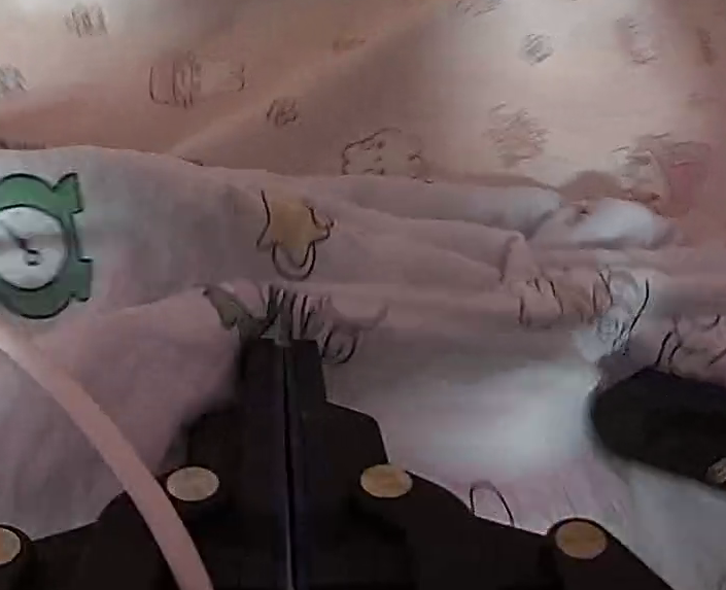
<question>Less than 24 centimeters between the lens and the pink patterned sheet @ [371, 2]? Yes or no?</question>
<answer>Yes</answer>
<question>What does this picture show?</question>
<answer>A black gripper is over crumpled, pale pink fabric printed with cartoon-like designs, with a pink strip or cable at the lower left.</answer>
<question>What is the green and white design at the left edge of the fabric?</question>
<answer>A round clock-like print</answer>
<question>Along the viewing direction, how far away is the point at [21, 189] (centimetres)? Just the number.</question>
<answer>11.5</answer>
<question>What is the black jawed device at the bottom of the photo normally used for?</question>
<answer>Gripping and picking up things</answer>
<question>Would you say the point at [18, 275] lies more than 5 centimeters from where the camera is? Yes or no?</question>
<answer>Yes</answer>
